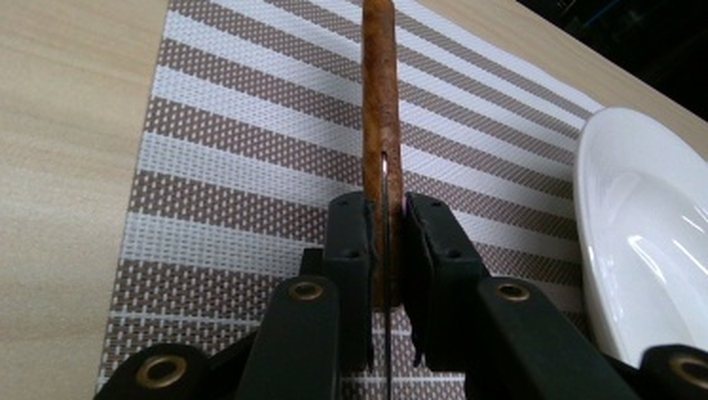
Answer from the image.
Is the striped placemat at (234, 152) nearer the camera than the white plate at (661, 245) is? Answer in JSON.
Answer:
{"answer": true}
Is the surface at (378, 389) nearer the camera than the surface at (441, 6) is? Answer in JSON.
Answer:
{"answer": true}
Is the surface at (528, 74) nearer the camera than the wood-handled knife at (380, 103) is? Answer in JSON.
Answer:
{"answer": false}
Is the surface at (627, 192) nearer the camera than the surface at (297, 256) is? Answer in JSON.
Answer:
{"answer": false}
distance from camera to the surface at (2, 46) in mm? Answer in JSON.
Answer:
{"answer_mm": 94}
Is the surface at (374, 84) less than 60 millimetres away from where the picture was taken? Answer in JSON.
Answer:
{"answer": false}
How far apart, point to point, are the white plate at (661, 245) and the surface at (528, 74) in mm? Answer in JSON.
Answer:
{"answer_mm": 117}
